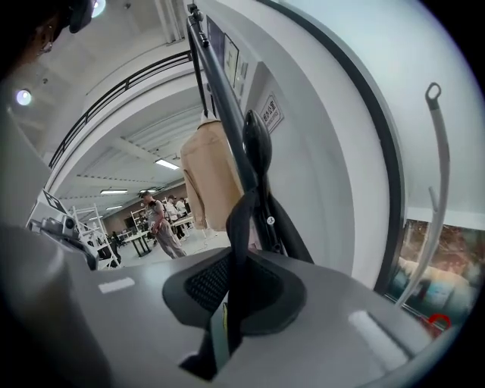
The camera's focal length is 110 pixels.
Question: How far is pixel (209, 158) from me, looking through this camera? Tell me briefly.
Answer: That's 69.1 centimetres.

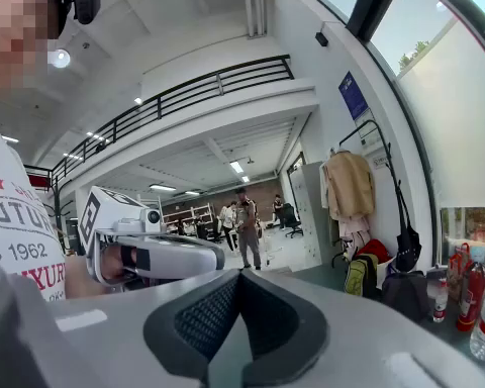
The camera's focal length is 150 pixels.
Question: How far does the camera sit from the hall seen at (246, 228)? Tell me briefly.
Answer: Depth: 310.0 centimetres.

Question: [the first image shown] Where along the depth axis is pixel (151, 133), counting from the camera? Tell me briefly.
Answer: I'd say 193.7 centimetres.

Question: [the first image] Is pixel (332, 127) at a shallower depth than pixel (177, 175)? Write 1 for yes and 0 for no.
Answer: 1

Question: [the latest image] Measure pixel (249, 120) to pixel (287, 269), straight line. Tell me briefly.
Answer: That's roughly 266.1 centimetres.

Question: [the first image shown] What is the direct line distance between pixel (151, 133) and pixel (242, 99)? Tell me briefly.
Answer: About 255.9 centimetres.

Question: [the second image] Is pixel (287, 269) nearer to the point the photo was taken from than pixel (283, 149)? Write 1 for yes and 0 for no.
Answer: 1

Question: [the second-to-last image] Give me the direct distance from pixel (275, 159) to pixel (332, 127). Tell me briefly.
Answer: Straight line: 35.9 centimetres.

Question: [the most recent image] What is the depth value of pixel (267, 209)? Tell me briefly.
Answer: I'd say 622.5 centimetres.

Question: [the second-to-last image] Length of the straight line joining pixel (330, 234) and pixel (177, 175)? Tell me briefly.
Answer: Best guess: 513.7 centimetres.

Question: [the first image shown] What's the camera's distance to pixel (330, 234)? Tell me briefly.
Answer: Estimated at 28.3 centimetres.

